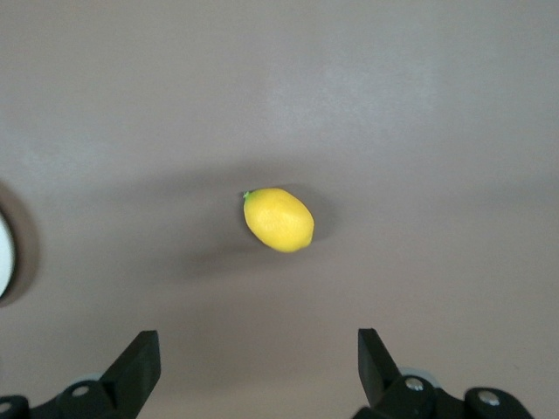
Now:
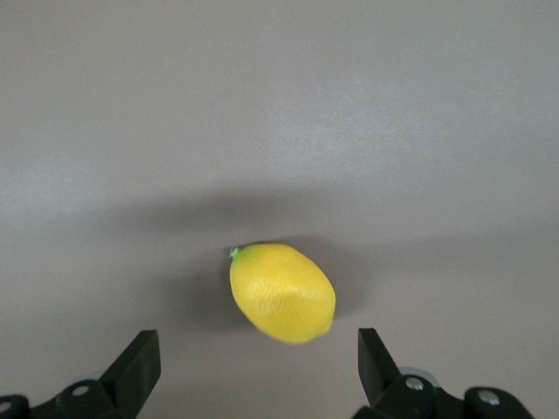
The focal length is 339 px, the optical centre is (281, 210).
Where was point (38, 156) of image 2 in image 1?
[108, 131]
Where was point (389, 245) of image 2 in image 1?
[352, 189]
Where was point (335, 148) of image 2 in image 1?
[314, 123]
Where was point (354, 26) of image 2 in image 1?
[326, 37]
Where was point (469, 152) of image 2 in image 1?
[405, 124]
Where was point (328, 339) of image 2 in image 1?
[311, 255]
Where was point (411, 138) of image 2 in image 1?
[366, 115]
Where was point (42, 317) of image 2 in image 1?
[113, 244]
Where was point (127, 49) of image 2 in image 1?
[169, 54]
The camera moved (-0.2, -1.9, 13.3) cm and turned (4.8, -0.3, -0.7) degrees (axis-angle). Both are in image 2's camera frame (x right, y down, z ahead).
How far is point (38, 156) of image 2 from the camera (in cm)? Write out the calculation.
Same point in image 1: (108, 131)
Lens distortion: small
Without the rotation = (108, 131) rotated by (-4.8, 0.3, 0.7) degrees = (114, 159)
Parallax in x = 114 − 38 = 76 px
Pixels from centre = 114 − 281 = -167 px
Depth = (focal length × move right − pixels from centre × move ahead) / parallax = (339 × (-0.2) − (-167) × 13.3) / 76 = (-67.8 − (-2221.1)) / 76 = 2153.3 / 76 = 28.3 cm
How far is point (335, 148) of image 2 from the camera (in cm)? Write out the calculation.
Same point in image 1: (314, 123)
Lens distortion: small
Without the rotation = (314, 123) rotated by (-4.8, 0.3, 0.7) degrees = (316, 153)
Parallax in x = 316 − 335 = -19 px
Pixels from centre = 316 − 281 = 35 px
Depth = (focal length × move right − pixels from centre × move ahead) / parallax = (339 × (-0.2) − 35 × 13.3) / (-19) = (-67.8 − 465.5) / (-19) = -533.3 / (-19) = 28.1 cm
